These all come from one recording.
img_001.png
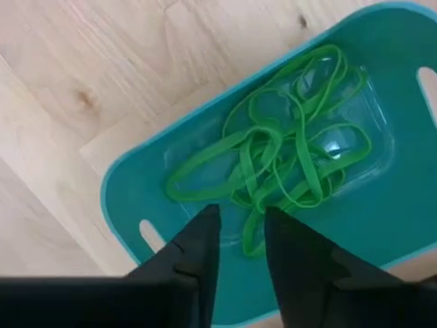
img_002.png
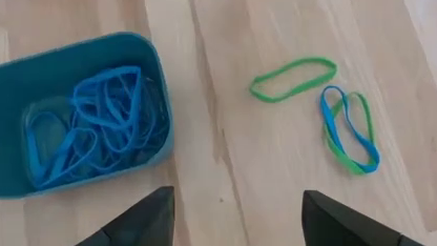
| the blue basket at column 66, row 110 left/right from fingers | Left: 14.0 centimeters. |
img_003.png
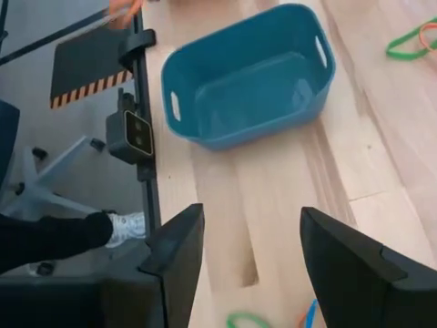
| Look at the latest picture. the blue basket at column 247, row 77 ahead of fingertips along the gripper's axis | 24.4 centimeters. |
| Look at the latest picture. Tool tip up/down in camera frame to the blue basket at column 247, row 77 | Up. |
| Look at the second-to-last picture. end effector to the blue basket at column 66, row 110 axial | 20.4 centimeters. |
